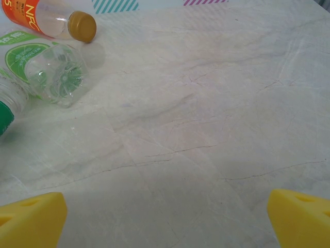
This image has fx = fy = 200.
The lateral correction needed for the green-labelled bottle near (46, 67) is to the left.
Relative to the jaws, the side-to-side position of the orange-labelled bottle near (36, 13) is nineteen centimetres left.
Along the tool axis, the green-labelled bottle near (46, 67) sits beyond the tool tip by fourteen centimetres.
